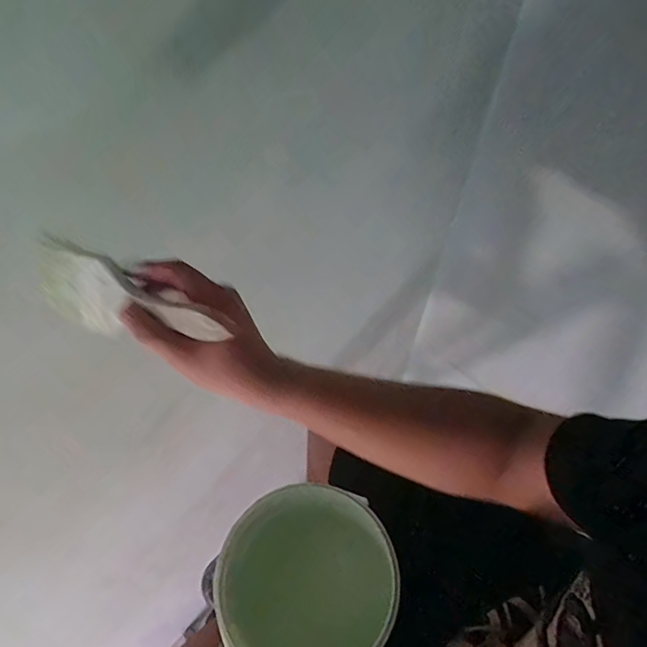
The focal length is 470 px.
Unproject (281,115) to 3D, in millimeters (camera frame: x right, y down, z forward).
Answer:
(-136, -671, 1519)

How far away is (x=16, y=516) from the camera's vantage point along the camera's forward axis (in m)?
0.79

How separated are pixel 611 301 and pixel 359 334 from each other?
0.98 m

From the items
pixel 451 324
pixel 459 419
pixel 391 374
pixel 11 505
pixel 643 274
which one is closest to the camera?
pixel 459 419

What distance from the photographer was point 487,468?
39.9 centimetres

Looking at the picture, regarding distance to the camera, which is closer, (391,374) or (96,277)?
(96,277)

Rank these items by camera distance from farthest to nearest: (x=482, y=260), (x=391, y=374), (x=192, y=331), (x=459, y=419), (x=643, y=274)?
(x=391, y=374) > (x=482, y=260) > (x=643, y=274) > (x=459, y=419) > (x=192, y=331)

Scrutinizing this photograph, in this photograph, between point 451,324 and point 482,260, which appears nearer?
point 482,260

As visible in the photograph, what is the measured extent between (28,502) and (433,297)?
1348 mm

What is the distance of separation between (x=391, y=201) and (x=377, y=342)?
674 mm

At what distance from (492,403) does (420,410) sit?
6.2 centimetres

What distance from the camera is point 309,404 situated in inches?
15.62

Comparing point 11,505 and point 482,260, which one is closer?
point 11,505

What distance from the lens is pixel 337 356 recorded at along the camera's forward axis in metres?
2.13

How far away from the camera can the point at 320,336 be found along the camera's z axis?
2.18 meters

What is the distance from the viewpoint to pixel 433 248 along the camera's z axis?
1577 mm

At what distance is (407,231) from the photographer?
5.201 ft

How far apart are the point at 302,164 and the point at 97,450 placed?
44.21 inches

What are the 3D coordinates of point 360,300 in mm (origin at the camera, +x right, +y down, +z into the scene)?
(152, -94, 1941)

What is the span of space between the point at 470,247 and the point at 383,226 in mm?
320

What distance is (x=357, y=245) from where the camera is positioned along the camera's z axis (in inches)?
69.37

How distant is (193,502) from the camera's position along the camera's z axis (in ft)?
3.58

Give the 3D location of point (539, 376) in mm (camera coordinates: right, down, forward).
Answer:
(775, 190, 1694)
